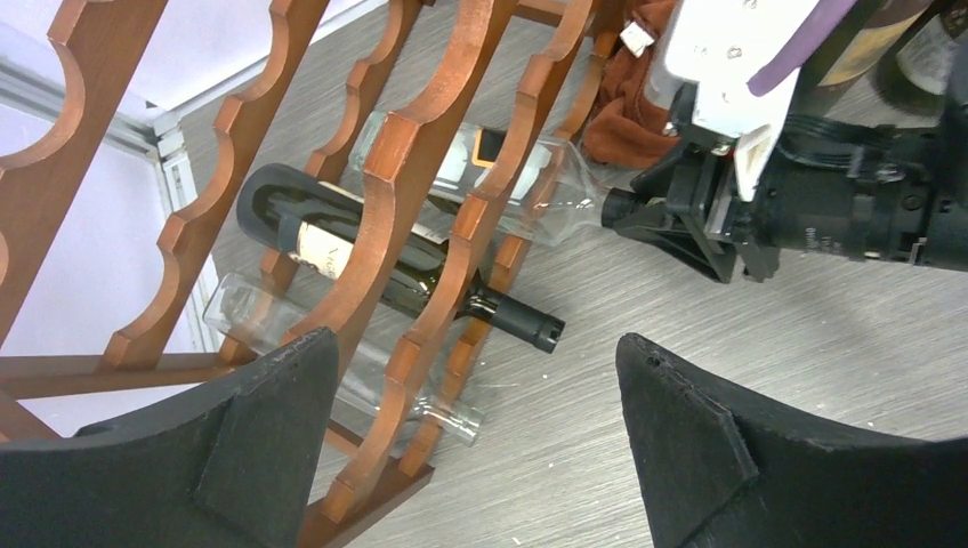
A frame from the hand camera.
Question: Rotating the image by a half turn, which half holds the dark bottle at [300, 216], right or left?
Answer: Right.

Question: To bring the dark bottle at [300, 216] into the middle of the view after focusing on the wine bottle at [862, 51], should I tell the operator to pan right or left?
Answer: Left.

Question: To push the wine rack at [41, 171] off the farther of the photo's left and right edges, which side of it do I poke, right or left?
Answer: Left.

